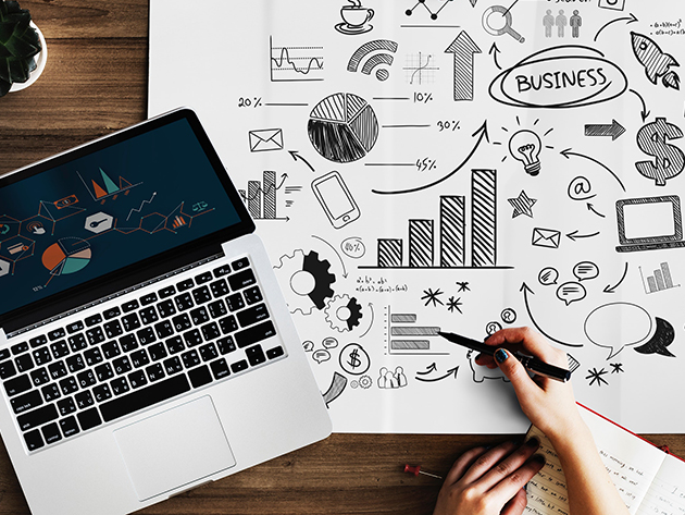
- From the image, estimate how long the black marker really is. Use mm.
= 131
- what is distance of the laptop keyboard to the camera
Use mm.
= 830
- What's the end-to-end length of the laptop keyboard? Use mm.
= 259
